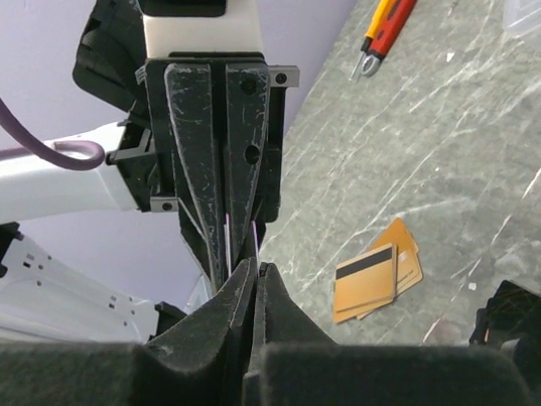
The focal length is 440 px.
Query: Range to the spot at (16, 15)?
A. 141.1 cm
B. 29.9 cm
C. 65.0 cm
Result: C
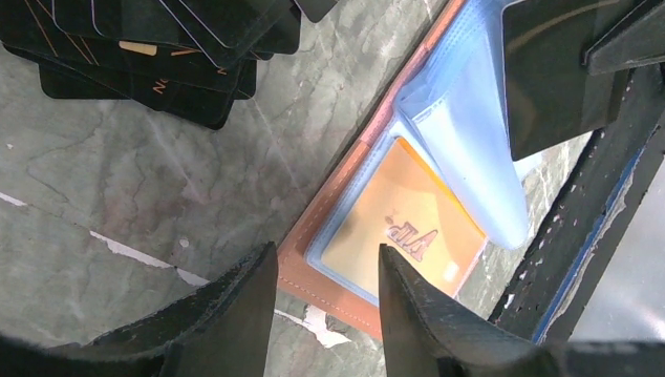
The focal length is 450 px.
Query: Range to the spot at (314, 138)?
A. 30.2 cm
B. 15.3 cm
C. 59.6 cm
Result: B
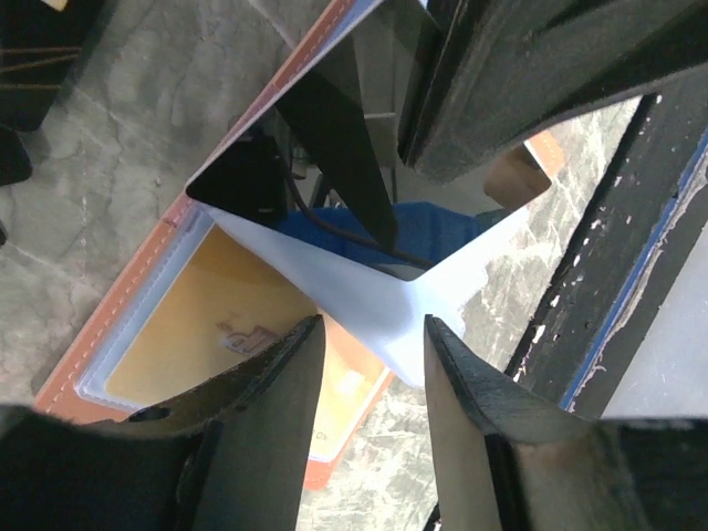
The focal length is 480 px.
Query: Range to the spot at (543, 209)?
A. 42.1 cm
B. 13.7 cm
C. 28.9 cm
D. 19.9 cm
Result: D
